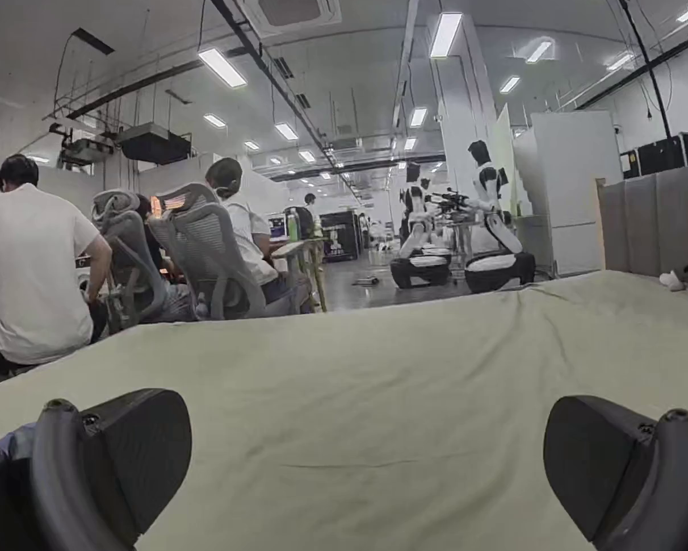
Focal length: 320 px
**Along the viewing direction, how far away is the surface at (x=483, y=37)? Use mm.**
5299 mm

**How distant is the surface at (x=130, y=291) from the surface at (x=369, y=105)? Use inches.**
307 in

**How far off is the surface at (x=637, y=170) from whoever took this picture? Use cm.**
302 cm

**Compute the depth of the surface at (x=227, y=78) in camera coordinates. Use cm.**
415 cm

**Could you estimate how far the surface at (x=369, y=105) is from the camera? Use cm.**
765 cm

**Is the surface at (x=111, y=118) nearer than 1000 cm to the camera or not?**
yes

